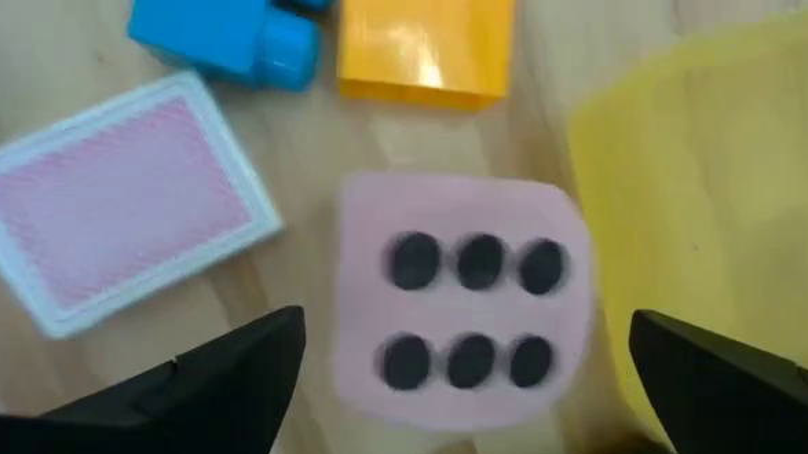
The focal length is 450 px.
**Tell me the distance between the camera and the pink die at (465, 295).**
Approx. 12.9 cm

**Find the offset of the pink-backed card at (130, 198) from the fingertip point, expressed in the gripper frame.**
Left 11.8 cm, then up 1.7 cm, then forward 6.1 cm

